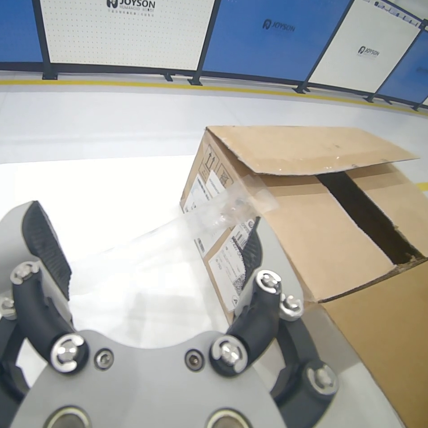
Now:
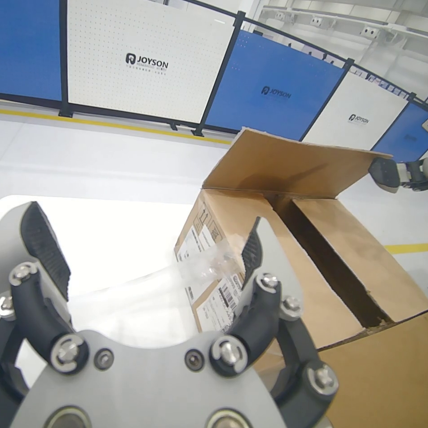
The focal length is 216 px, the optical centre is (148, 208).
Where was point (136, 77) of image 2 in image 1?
[121, 23]
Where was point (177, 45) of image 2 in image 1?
out of view
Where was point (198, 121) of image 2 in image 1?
[195, 68]
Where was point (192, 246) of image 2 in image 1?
[199, 196]
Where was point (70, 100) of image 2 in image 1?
[52, 60]
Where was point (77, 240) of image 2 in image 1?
[75, 204]
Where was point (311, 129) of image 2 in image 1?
[319, 64]
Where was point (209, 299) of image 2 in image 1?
[222, 250]
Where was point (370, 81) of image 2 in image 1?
[380, 8]
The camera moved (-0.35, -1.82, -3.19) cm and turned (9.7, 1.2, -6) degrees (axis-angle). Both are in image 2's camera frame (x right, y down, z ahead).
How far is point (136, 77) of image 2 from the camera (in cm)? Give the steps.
In image 1: (121, 23)
Lens distortion: too large to triangulate
Estimated depth ≈ 208.1 cm
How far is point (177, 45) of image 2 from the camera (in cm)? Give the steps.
In image 1: out of view, so can't triangulate
Estimated depth ≈ 193.6 cm
